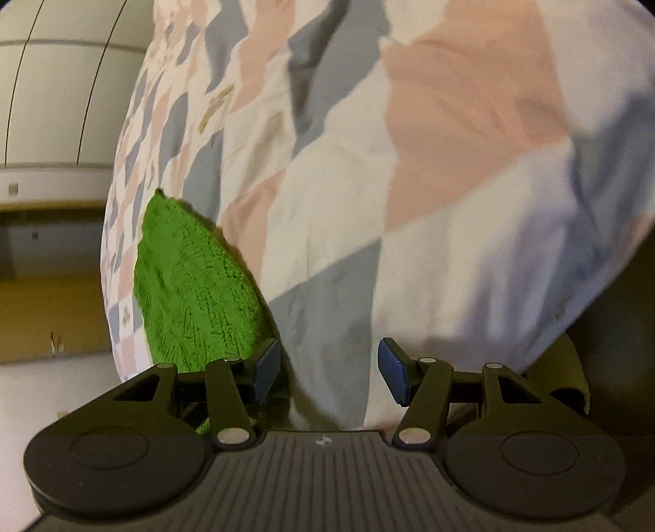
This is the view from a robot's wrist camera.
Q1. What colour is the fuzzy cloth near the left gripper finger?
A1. The fuzzy cloth is bright green.

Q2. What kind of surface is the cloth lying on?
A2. It is lying on a bed-like surface covered with a geometric-patterned fabric.

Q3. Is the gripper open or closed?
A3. It is open.

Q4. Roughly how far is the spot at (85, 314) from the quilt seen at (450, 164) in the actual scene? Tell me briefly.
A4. Roughly 105.6 in in a straight line.

